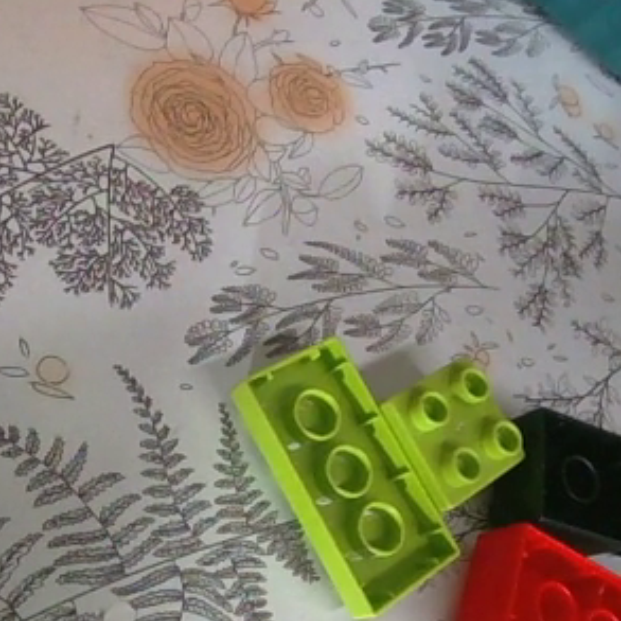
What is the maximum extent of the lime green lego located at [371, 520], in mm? roughly 64 mm
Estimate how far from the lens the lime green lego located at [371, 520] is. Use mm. roughly 207 mm
